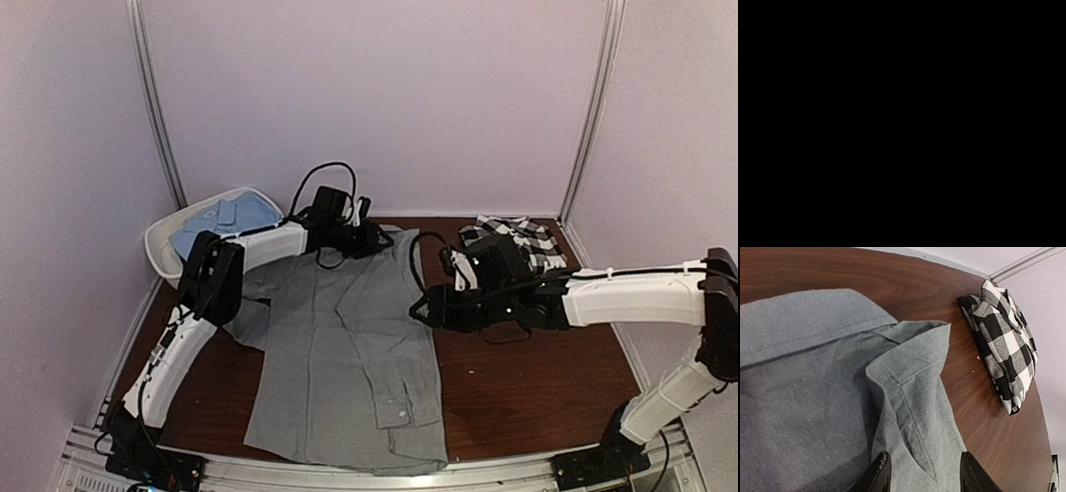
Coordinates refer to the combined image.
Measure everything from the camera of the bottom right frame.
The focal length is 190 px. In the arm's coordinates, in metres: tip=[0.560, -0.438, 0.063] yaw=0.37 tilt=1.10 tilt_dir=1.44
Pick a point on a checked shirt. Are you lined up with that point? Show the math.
Checked shirt: at (1003, 347)
Spot straight below the gripper: (902, 459)
Gap right in the image ≈ 0.168 m
Gap up in the image ≈ 0.148 m
Image right, in the arm's axes = (cos(yaw), sin(yaw)) = (cos(0.37), sin(0.37)) = (0.932, 0.362)
Image up, in the arm's axes = (-sin(yaw), cos(yaw)) = (-0.362, 0.932)
Move = gap right * image right + gap up * image up = 0.168 * (0.932, 0.362) + 0.148 * (-0.362, 0.932) = (0.103, 0.199) m
Goal = tip + move = (0.560, -0.438) + (0.103, 0.199) = (0.663, -0.239) m
Distance to move = sqrt(0.103^2 + 0.199^2) = 0.224 m
Lined up (within 0.02 m)? 0.224 >= 0.02, so no
